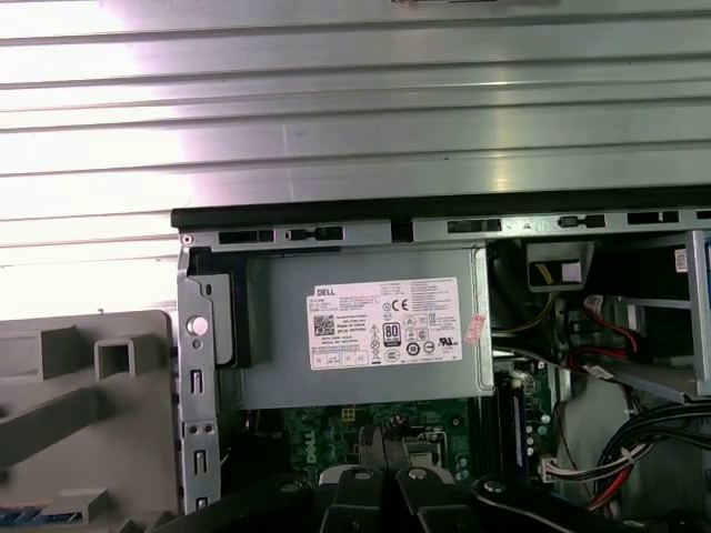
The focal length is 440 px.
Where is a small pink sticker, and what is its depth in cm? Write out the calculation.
Position in the image: (478, 322)
Edges: (469, 343), (481, 314)
Size in the image = √((481 - 469)² + (343 - 314)²) = 31 px
Real size ≈ 1.6 cm
Depth = focal length · real size / size in the image = 440 · 1.6 / 31 = 22.7 cm
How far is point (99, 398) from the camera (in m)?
0.367
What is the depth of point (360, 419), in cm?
36.1
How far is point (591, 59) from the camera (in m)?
0.392
